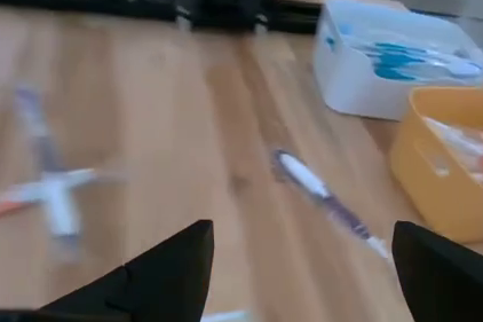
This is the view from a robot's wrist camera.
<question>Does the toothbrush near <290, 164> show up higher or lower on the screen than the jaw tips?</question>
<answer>higher</answer>
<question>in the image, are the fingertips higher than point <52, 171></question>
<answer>no</answer>
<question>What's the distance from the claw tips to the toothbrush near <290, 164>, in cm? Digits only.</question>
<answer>24.7</answer>
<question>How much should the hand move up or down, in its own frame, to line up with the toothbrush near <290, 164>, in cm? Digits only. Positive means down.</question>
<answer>6.1</answer>
